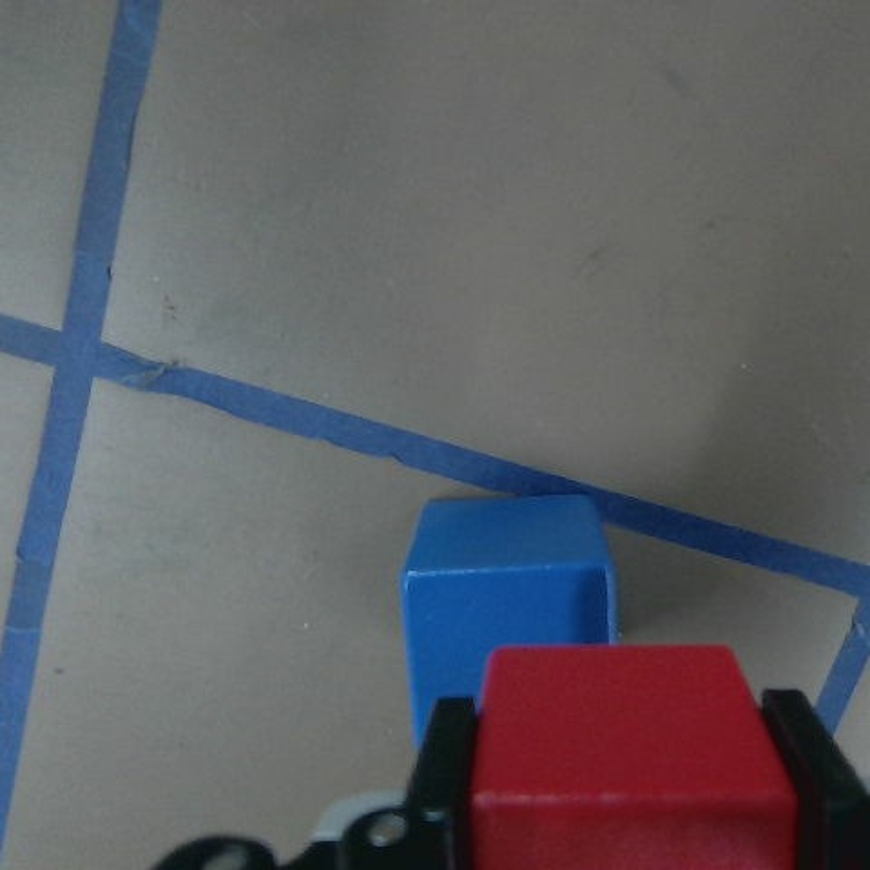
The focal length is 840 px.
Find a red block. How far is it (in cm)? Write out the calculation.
Pixel: (626, 756)
Edge pixels: (475, 757), (778, 757)
Apparent span = 778 - 475 = 303 px
Physical span ≈ 4.6 cm
Distance from the camera = focal length × physical span / apparent span = 840 × 4.6 / 303 = 12.8 cm
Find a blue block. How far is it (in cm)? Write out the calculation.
Pixel: (504, 571)
Edge pixels: (404, 622), (615, 602)
Apparent span = √((615 - 404)² + (622 - 602)²) = 212 px
Physical span ≈ 4.8 cm
Distance from the camera = focal length × physical span / apparent span = 840 × 4.8 / 212 = 19.0 cm
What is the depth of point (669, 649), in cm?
16.3
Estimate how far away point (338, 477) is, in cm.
23.4
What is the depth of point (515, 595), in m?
0.191
